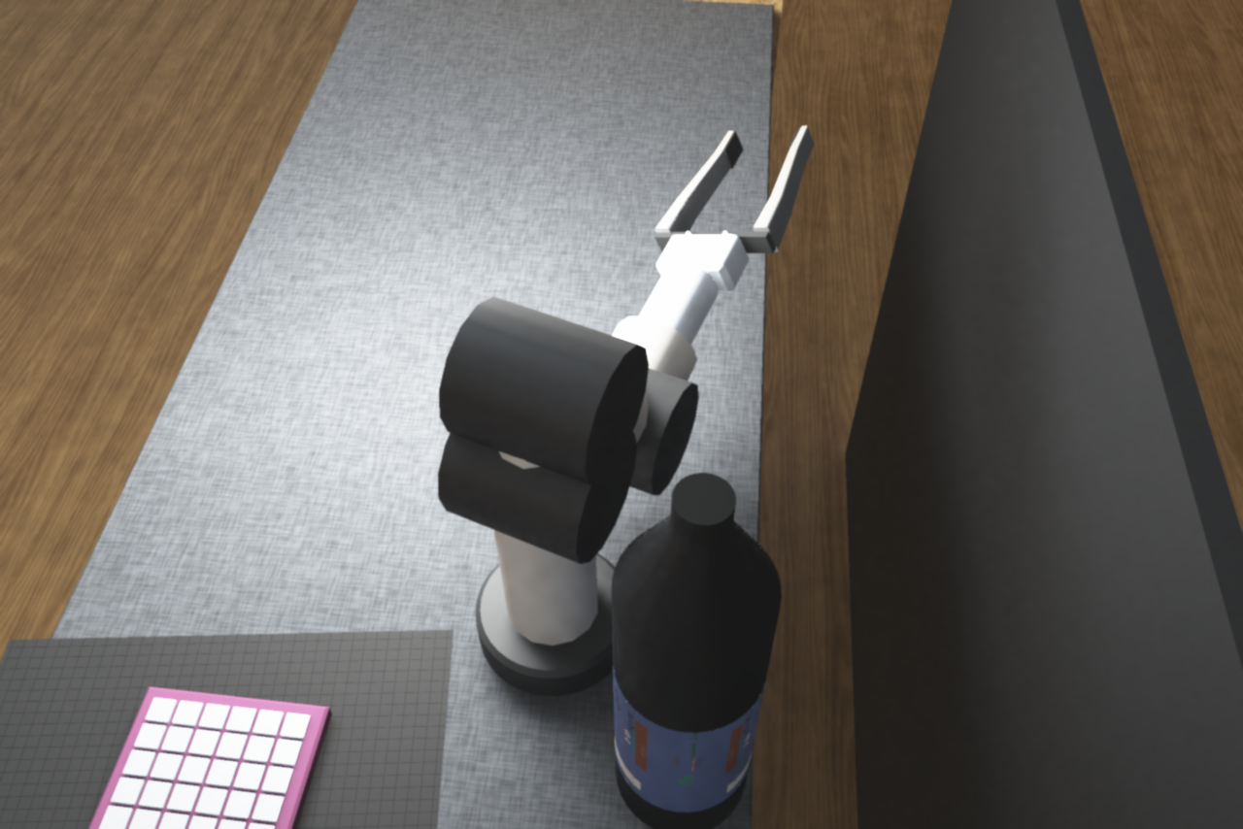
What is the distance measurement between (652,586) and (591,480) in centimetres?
9.8

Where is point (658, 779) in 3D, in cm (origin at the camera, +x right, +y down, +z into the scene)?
(2.2, 21.7, 66.9)

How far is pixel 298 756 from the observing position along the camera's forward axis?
2.466ft

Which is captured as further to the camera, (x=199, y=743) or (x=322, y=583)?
(x=322, y=583)

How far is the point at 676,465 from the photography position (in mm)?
819

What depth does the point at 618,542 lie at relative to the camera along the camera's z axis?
878mm

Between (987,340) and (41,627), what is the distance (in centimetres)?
156.7

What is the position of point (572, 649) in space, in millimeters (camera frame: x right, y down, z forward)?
(-34, 163, 779)

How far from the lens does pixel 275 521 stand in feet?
2.928

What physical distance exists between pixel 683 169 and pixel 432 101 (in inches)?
11.94

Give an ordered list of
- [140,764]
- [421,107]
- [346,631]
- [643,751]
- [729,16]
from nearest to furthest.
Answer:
[643,751] < [140,764] < [346,631] < [421,107] < [729,16]

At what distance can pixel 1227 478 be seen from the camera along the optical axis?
2.028m

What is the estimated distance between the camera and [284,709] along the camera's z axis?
77.4cm

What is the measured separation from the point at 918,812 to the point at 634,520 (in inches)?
23.04

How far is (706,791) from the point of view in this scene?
2.227ft

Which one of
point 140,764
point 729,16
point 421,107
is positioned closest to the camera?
point 140,764

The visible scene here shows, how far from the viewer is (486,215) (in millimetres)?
1133

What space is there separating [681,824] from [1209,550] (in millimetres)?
354

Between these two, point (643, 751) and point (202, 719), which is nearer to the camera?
point (643, 751)

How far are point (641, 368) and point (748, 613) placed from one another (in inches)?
6.48

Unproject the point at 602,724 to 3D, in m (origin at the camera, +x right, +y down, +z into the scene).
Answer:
(-0.013, 0.215, 0.780)

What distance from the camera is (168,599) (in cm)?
84.7

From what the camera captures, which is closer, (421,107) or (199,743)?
(199,743)
